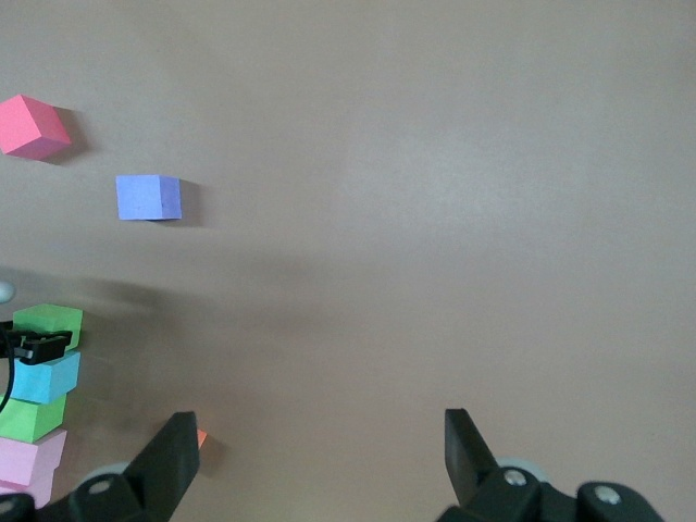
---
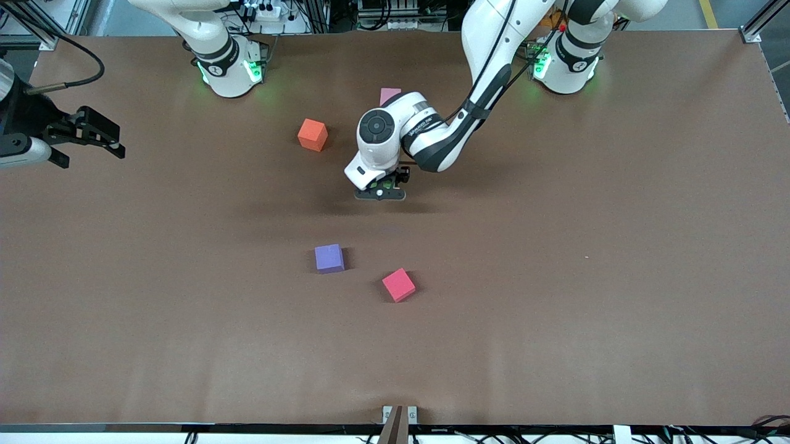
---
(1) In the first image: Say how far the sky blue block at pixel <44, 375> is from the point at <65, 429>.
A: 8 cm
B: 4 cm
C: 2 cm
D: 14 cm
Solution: D: 14 cm
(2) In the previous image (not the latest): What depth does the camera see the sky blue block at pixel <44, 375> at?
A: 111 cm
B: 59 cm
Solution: B: 59 cm
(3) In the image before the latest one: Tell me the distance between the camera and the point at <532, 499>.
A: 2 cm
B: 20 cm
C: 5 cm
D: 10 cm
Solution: D: 10 cm
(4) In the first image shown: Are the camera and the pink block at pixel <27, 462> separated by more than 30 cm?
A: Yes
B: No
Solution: A: Yes
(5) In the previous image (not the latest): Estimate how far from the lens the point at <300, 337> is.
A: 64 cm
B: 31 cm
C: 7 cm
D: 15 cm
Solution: A: 64 cm
